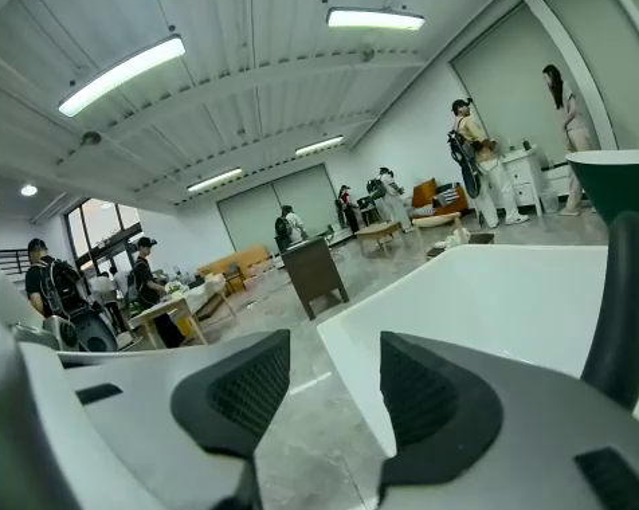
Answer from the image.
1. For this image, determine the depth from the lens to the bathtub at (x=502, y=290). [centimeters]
62.2 centimeters
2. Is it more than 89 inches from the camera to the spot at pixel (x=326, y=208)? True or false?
true
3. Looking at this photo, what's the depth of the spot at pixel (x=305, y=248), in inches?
78.8 inches
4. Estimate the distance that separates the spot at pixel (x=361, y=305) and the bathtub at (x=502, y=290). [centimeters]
56.6 centimeters
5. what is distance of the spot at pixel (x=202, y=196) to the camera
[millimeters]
4475 millimeters
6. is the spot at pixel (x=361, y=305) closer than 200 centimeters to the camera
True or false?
true
